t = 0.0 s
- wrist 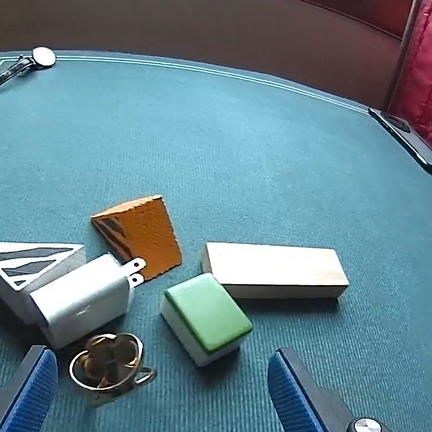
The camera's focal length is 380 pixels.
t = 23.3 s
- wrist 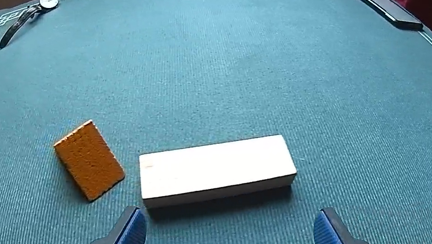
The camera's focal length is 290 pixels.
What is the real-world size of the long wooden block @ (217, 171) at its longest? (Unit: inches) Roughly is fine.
4in.
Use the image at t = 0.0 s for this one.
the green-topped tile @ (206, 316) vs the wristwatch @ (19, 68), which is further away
The wristwatch.
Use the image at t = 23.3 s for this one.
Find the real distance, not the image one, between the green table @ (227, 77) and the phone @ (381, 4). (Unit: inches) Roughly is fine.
13in.
